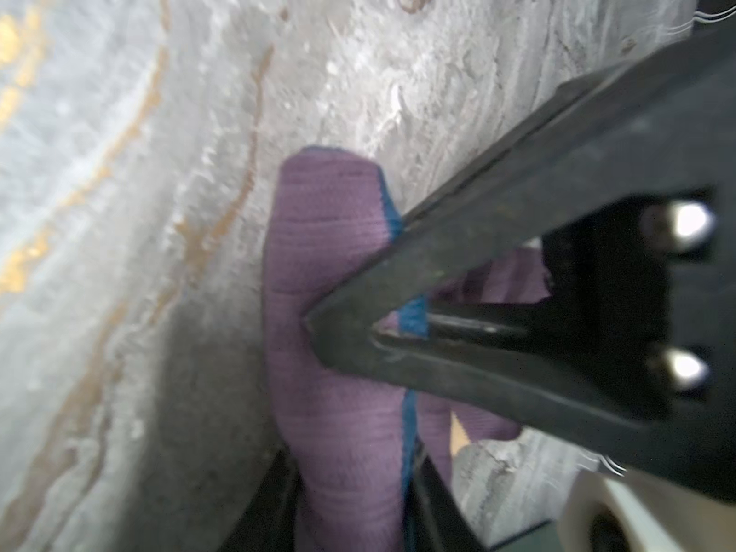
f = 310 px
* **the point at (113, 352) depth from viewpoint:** 2.4 inches
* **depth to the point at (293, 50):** 3.1 inches
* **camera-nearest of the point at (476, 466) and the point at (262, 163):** the point at (262, 163)
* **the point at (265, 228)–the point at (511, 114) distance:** 5.6 inches
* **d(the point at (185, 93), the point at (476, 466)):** 8.5 inches
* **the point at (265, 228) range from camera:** 3.1 inches
